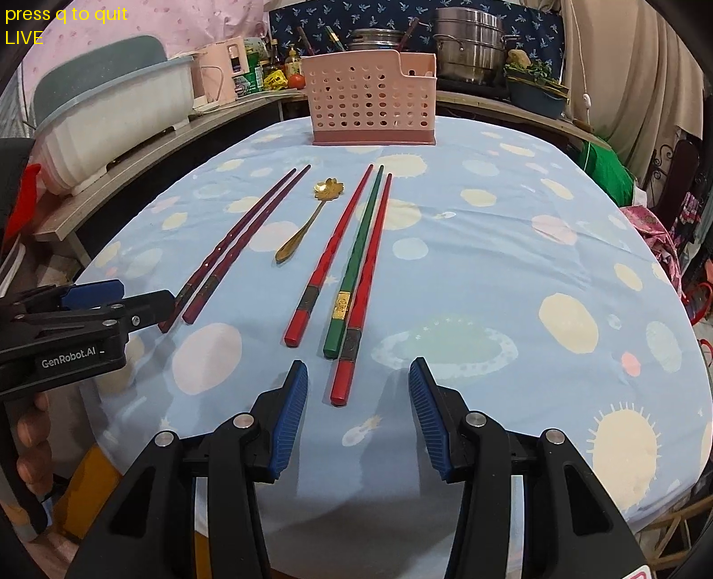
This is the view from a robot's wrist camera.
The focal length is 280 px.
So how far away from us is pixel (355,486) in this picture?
Estimated at 9.1 cm.

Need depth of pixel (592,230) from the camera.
Around 20.0 cm.

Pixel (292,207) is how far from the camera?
I'd estimate 24.2 cm.

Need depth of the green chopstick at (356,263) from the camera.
17.9 cm or so.

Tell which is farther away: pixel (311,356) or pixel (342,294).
Pixel (342,294), it's more distant.

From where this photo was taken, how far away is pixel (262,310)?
The camera is 15.9 cm from pixel (262,310).

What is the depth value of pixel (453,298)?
It's roughly 15.5 cm from the lens.

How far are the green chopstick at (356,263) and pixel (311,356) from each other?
That's roughly 7.0 cm.

